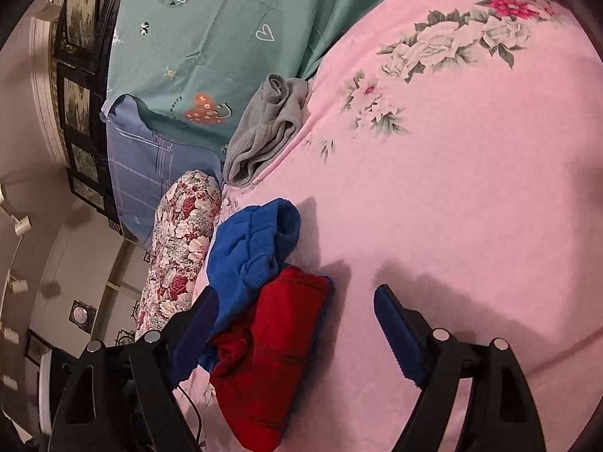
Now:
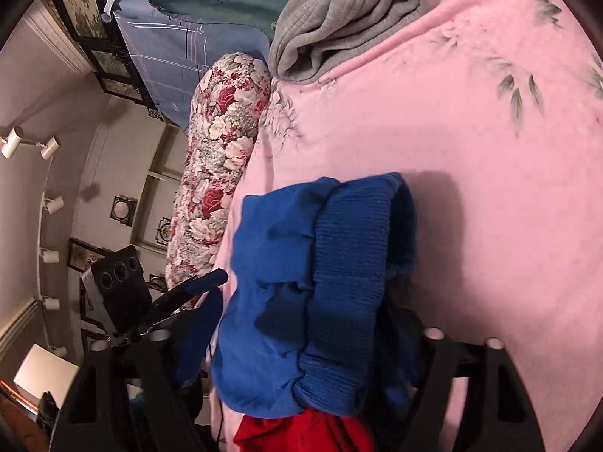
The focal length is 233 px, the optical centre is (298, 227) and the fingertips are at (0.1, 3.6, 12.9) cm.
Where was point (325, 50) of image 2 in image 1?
[255, 162]
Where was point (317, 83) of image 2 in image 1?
[251, 184]
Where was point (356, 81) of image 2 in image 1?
[272, 177]
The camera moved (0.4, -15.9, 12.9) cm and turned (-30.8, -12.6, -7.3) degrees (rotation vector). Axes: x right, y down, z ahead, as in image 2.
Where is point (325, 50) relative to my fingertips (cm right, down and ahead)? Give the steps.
In image 1: (255, 162)
Lens distortion: too large to triangulate
Depth by eye ≈ 20.6 cm
Right of the camera ≈ 3.0 cm
Down from the camera ≈ -20.0 cm
From the fingertips = (right, down, depth) − fingertips = (3.0, -20.0, 20.6) − (0.1, 3.6, 12.9) = (2.9, -23.6, 7.7) cm
Between the fingers? no
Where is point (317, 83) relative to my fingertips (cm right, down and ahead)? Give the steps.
In image 1: (251, 184)
Lens distortion: too large to triangulate
Depth by eye ≈ 26.4 cm
Right of the camera ≈ 2.5 cm
Down from the camera ≈ -18.9 cm
From the fingertips = (right, down, depth) − fingertips = (2.5, -18.9, 26.4) − (0.1, 3.6, 12.9) = (2.4, -22.5, 13.5) cm
Between the fingers? no
